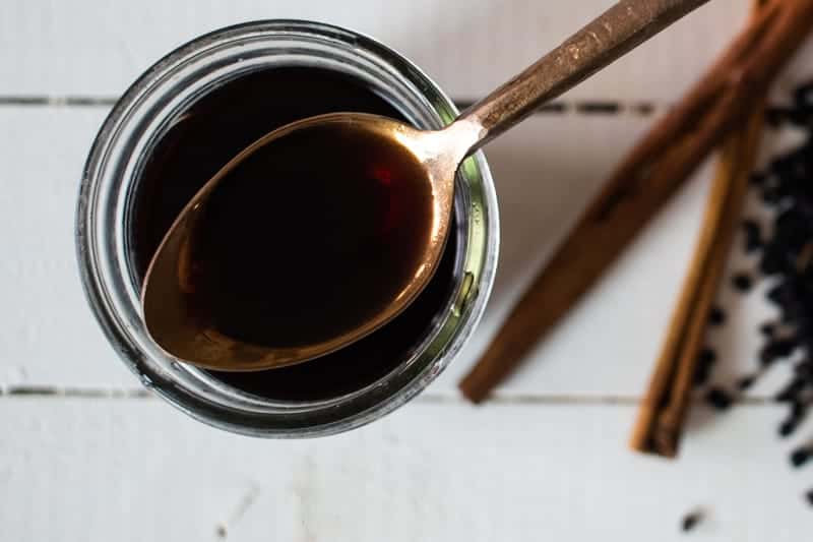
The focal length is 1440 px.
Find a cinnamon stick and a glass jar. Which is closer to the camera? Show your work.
Cinnamon stick: at (697, 299), depth ≈ 28.6 cm
Glass jar: at (122, 188), depth ≈ 25.7 cm
Comparison: 25.7 < 28.6
Closer: glass jar
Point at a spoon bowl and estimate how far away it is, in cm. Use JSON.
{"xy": [190, 226], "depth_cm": 24.2}
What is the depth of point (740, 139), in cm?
28.5
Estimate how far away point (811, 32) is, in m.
0.285
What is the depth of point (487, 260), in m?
0.250
